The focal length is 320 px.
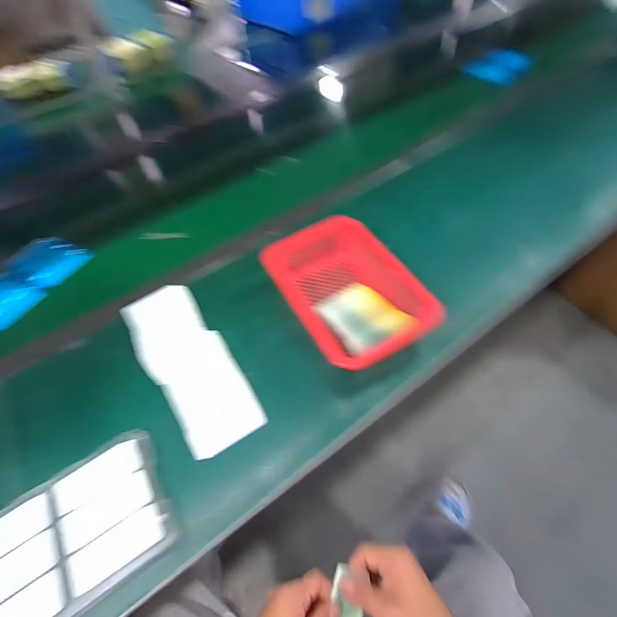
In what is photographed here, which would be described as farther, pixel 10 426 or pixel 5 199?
pixel 5 199

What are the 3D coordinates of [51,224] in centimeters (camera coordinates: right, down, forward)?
(-88.7, -29.1, 109.4)

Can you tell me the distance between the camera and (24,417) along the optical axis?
42.8 centimetres

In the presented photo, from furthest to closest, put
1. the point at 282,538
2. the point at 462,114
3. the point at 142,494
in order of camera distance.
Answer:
the point at 282,538 → the point at 462,114 → the point at 142,494

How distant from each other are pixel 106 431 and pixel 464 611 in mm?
588

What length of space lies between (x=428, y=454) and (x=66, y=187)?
5.172 ft

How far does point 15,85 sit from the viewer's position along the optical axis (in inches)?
39.96

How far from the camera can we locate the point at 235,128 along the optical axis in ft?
4.224

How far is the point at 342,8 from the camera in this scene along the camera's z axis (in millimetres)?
1217

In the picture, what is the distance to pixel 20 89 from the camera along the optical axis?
1.032 meters

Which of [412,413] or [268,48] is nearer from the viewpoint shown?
[412,413]

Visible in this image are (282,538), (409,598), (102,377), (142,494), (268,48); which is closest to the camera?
(409,598)

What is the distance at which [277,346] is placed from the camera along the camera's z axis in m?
0.485

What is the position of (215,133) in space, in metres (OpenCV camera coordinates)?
(-0.378, -0.715, 1.293)

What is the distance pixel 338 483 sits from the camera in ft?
3.939

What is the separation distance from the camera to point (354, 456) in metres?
1.200

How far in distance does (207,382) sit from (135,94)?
1230 mm

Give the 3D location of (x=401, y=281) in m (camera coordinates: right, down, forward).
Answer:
(0.130, -0.038, 0.442)

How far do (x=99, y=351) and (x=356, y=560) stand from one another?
1.443 feet

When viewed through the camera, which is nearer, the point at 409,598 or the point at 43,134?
the point at 409,598

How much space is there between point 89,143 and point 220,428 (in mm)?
1219

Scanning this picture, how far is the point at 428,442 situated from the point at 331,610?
3.027 feet

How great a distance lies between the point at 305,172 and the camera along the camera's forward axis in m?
1.272
